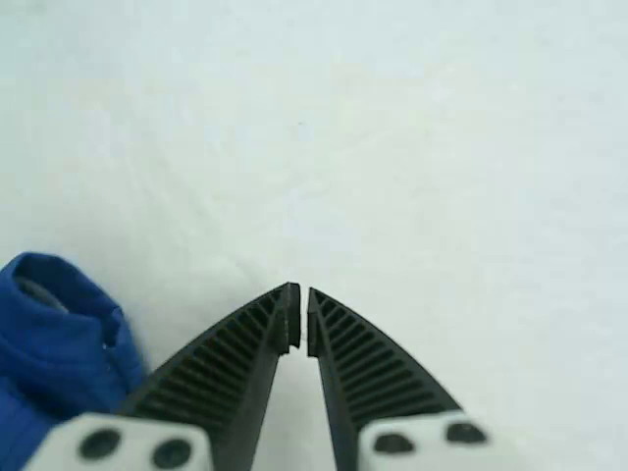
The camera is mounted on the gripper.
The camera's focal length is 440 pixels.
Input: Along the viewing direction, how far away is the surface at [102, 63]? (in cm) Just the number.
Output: 17.4
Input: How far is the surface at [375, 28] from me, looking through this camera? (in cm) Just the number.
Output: 16.1
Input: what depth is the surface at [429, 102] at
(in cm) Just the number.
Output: 15.7
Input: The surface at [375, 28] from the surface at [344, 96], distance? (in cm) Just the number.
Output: 2.7
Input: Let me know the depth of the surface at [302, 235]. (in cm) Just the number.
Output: 16.1
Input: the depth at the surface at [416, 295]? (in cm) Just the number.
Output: 15.5
